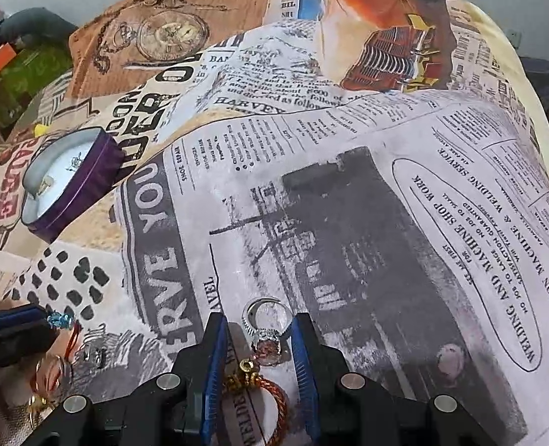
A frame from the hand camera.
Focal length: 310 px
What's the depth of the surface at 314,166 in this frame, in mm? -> 166 mm
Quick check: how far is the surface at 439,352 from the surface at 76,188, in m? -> 0.243 m
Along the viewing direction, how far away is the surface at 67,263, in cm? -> 14.0 cm
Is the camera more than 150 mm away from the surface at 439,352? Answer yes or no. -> No
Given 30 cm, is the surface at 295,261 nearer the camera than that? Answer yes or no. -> Yes
